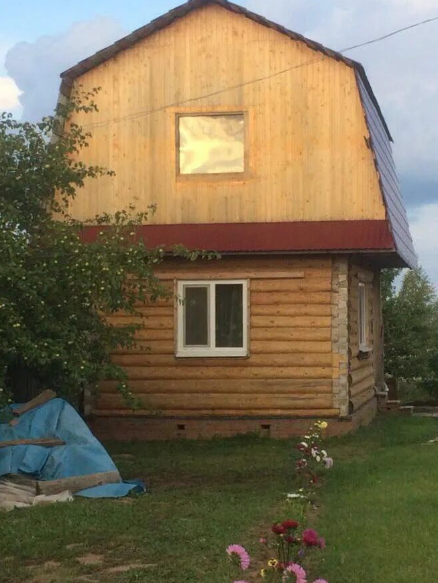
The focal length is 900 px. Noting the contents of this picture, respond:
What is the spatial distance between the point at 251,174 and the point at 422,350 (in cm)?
1390

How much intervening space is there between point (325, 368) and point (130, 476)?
4637 mm

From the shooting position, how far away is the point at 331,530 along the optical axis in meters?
7.90

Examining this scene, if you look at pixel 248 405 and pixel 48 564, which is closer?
pixel 48 564

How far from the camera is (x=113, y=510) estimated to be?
9.21 metres

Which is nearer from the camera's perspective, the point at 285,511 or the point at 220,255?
the point at 285,511

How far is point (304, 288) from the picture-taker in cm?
1527

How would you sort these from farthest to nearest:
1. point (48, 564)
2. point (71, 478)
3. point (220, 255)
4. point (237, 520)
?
point (220, 255)
point (71, 478)
point (237, 520)
point (48, 564)

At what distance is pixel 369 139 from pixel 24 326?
292 inches

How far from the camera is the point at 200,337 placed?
15631 mm

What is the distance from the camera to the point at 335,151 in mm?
15170

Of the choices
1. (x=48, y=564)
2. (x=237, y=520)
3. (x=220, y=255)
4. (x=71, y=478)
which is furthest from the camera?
(x=220, y=255)

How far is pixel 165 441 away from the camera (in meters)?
15.1

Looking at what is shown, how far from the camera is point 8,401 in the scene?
34.0 ft

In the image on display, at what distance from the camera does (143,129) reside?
15.8m

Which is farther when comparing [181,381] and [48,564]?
[181,381]

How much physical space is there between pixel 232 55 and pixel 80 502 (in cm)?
889

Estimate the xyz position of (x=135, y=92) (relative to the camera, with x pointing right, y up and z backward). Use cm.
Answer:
(-147, 352, -1586)

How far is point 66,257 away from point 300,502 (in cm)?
437

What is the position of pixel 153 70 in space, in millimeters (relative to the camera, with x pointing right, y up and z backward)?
(-1161, 3916, -15879)

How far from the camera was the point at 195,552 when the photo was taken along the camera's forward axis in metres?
7.41

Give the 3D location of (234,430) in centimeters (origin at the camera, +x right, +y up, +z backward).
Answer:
(26, -237, -1527)

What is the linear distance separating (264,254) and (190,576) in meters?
8.92
